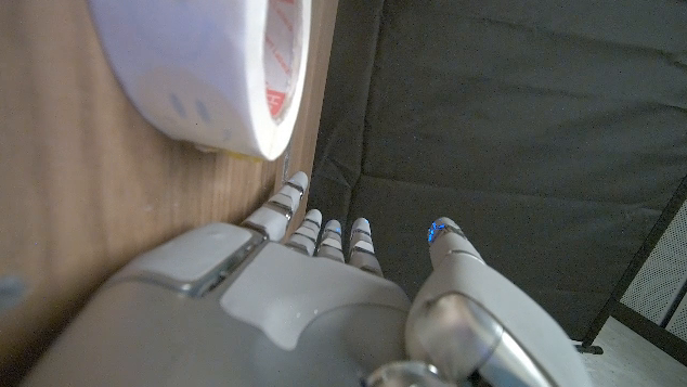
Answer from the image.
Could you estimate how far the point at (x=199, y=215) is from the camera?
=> Maybe 90 mm.
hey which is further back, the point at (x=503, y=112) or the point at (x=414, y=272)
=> The point at (x=414, y=272), it's more distant.
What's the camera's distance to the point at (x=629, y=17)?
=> Somewhere near 399 mm.
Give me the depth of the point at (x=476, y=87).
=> Depth: 450 mm.
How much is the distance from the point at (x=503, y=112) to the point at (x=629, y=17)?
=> approx 220 mm
